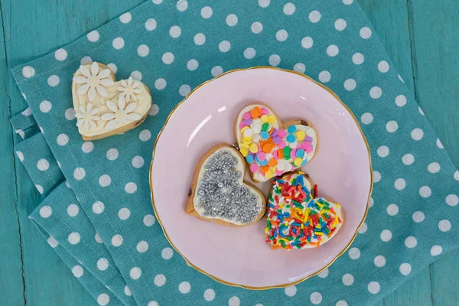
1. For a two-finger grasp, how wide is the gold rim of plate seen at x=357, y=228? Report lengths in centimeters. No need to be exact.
18 centimeters
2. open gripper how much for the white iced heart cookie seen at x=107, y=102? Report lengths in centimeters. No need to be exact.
6 centimeters
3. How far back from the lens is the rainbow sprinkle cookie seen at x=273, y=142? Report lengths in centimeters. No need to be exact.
58 centimeters
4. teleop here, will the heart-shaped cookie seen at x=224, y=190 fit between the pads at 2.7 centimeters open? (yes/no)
no
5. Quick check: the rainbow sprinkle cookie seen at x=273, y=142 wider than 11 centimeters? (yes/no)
no
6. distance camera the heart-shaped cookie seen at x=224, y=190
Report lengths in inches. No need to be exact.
23 inches
